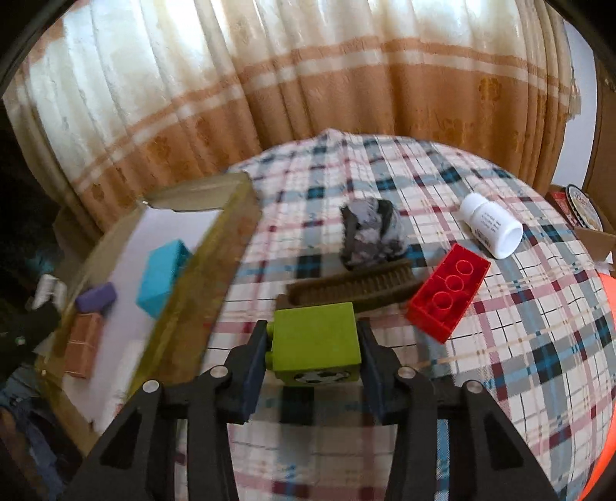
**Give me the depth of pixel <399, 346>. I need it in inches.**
5.2in

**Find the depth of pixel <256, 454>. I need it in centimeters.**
10.2cm

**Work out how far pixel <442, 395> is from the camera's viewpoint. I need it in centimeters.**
6.5cm

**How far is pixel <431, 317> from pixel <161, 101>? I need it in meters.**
0.782m

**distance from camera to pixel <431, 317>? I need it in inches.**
4.5in

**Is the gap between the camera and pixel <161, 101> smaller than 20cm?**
No

